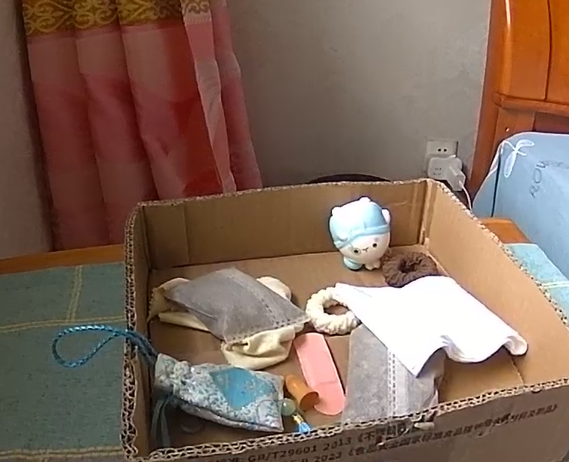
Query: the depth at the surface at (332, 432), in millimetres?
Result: The surface at (332, 432) sits 227 mm from the camera.
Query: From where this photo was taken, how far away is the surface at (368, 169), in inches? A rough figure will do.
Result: Seen from the camera, the surface at (368, 169) lies at a depth of 55 in.
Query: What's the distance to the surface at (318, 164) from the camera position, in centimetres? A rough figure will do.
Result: The range from the camera to the surface at (318, 164) is 136 cm.
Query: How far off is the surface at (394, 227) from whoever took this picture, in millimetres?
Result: The camera is separated from the surface at (394, 227) by 485 mm.
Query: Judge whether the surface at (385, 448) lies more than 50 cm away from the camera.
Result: No
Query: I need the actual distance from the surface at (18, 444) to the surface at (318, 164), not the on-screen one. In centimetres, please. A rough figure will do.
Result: The distance of the surface at (18, 444) from the surface at (318, 164) is about 113 cm.
